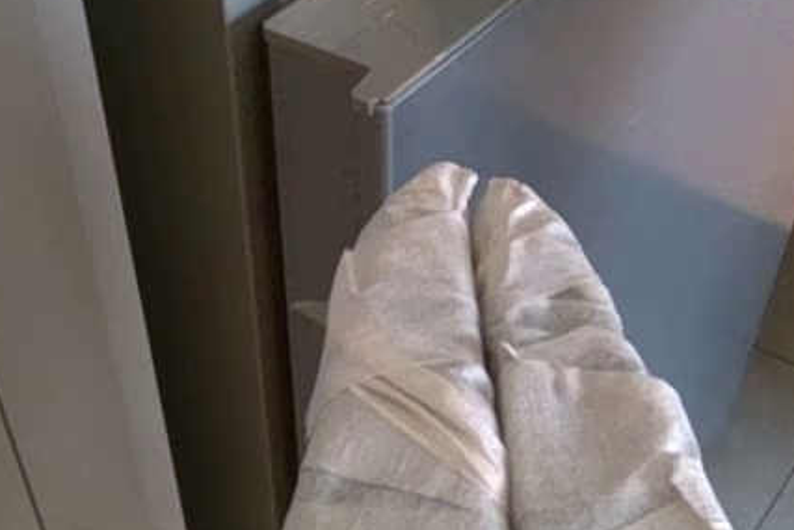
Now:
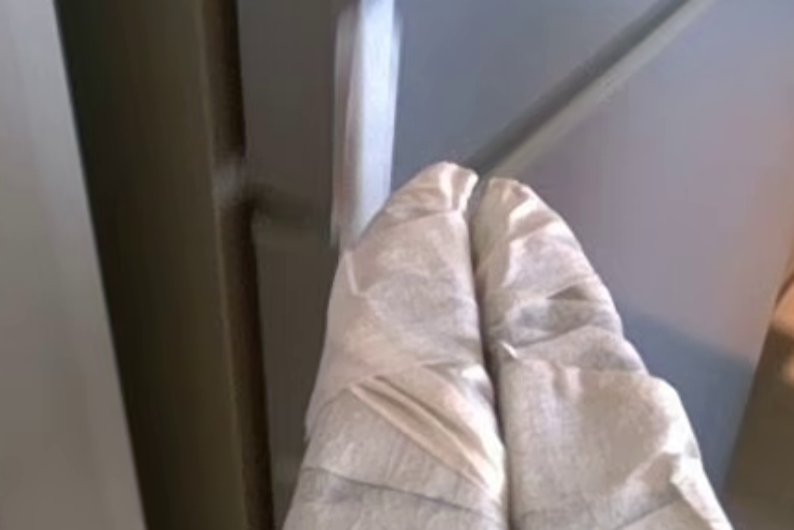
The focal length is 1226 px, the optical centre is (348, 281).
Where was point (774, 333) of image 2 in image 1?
out of view
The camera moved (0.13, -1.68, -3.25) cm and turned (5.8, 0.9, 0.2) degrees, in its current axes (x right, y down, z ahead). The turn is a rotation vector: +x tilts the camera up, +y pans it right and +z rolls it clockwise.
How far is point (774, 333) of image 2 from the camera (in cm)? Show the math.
Same point in image 1: out of view, so can't triangulate
Depth by eye ≈ 153.4 cm
